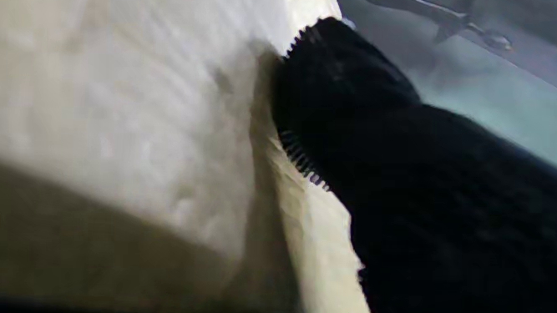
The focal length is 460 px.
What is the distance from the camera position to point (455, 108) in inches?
33.02

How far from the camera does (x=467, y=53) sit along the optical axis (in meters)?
0.914

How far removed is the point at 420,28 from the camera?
0.917m

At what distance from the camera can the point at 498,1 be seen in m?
0.994

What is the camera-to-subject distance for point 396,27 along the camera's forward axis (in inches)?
35.51
